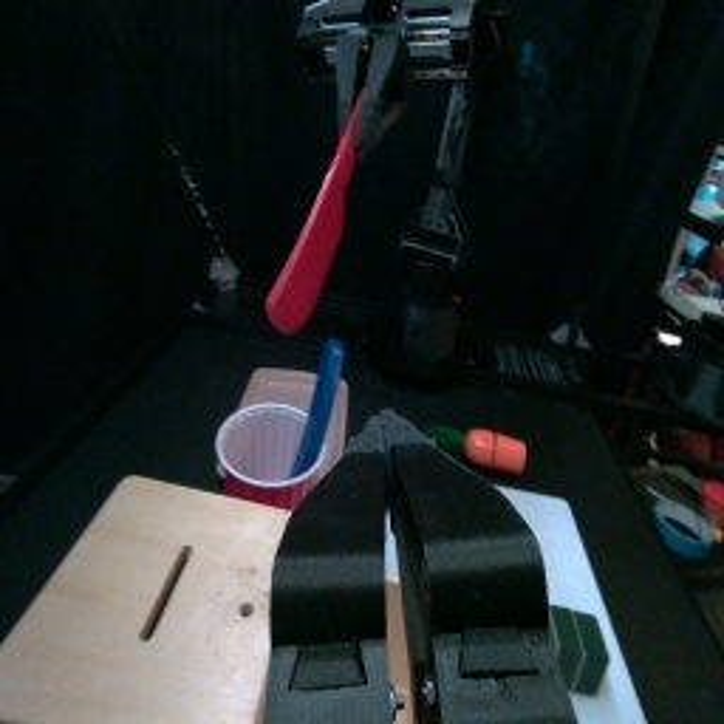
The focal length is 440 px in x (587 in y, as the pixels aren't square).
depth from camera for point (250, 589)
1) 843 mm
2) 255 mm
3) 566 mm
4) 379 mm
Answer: 2
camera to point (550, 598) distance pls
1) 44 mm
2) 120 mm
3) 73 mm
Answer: 3
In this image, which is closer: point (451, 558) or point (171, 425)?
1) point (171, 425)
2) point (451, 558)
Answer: 2
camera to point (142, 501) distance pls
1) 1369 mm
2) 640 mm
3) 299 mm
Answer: 3
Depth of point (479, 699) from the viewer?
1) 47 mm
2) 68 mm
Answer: 2
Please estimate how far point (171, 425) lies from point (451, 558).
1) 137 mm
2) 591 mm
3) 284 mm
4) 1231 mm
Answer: 2
